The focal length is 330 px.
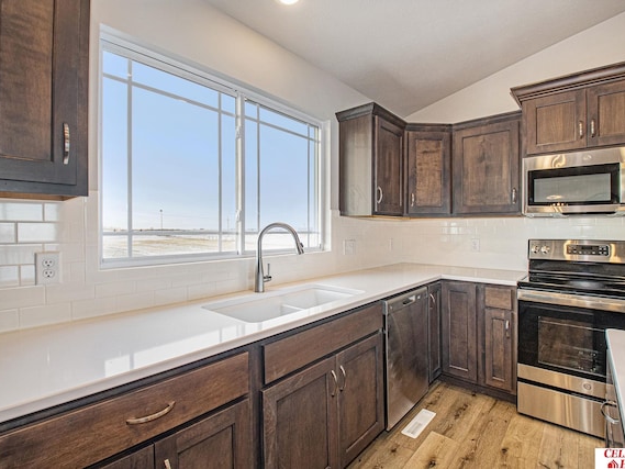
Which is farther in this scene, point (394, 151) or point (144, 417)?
point (394, 151)

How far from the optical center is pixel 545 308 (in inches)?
84.7

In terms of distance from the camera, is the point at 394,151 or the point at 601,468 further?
the point at 394,151

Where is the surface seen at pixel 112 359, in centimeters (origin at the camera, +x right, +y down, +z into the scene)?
(-58, 37, 97)

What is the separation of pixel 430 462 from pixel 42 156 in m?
2.27

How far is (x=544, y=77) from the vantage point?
2730 millimetres

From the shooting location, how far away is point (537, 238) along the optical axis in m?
2.74

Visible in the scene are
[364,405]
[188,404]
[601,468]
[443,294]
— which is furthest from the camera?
[443,294]

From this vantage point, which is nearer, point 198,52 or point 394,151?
point 198,52

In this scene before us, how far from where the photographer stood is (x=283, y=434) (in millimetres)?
1340

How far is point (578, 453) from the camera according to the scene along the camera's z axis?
186 centimetres

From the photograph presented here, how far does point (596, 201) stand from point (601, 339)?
36.3 inches

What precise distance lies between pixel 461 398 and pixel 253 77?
2761 mm

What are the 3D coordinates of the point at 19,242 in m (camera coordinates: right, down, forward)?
(-1.10, 0.03, 1.26)

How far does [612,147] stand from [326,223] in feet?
6.69

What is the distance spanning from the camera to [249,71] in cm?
206

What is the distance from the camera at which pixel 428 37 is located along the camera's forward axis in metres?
2.32

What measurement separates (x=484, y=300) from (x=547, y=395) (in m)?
0.71

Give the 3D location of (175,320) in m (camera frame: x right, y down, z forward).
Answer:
(-0.57, 0.36, 1.39)

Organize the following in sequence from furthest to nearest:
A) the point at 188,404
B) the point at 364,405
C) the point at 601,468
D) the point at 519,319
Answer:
the point at 519,319
the point at 364,405
the point at 188,404
the point at 601,468

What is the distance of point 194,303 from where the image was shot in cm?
169

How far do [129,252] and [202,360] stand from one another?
0.85 metres

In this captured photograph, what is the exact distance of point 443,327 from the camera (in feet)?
8.71
